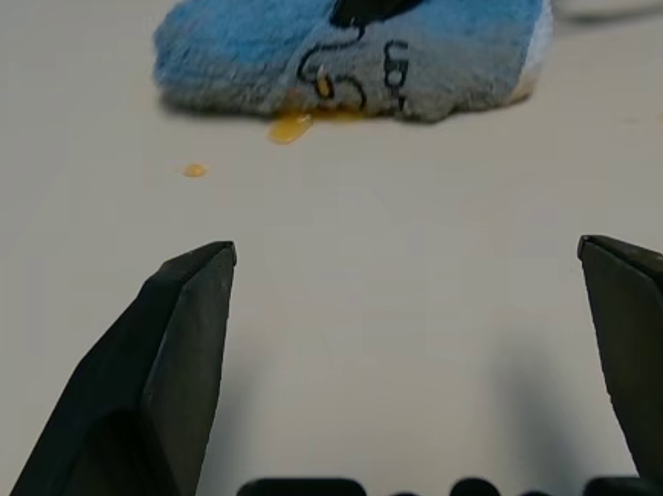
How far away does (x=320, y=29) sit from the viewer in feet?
0.784

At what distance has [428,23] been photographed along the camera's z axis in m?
0.235

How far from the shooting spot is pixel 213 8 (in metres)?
0.253

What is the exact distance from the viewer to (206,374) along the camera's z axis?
4.16 inches

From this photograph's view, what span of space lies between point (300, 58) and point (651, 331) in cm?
18.5

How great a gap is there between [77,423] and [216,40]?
202 mm

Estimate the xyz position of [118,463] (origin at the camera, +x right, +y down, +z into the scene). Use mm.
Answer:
(-28, 28, 81)

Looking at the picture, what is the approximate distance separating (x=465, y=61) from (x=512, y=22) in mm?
24

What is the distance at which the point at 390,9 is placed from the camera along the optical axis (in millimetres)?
237

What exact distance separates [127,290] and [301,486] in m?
0.146

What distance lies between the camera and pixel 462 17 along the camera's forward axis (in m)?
0.235

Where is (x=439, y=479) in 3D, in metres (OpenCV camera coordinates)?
(0.026, 0.055, 0.143)

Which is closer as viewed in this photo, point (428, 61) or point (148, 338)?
point (148, 338)

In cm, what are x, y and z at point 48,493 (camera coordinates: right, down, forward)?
(-3.2, 2.8, 7.0)

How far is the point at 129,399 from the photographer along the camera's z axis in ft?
0.261

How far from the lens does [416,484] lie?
0.469 feet

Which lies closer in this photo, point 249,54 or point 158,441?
point 158,441

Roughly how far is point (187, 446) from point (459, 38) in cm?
19.2

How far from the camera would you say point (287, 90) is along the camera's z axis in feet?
0.822

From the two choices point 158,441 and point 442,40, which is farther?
point 442,40
